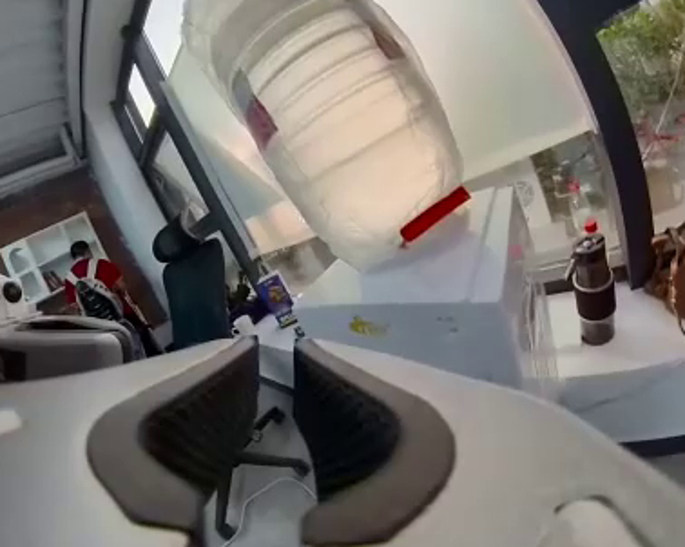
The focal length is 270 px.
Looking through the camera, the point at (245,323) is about 5 ft away.
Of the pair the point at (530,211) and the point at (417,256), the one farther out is the point at (530,211).
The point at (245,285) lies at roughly 6 ft from the camera.
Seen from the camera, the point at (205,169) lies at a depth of 5 ft.
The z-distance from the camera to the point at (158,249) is 4 ft.
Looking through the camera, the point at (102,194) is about 7 ft away.
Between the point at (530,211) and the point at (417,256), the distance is 3 ft.
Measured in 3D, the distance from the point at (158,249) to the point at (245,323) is 2 ft.
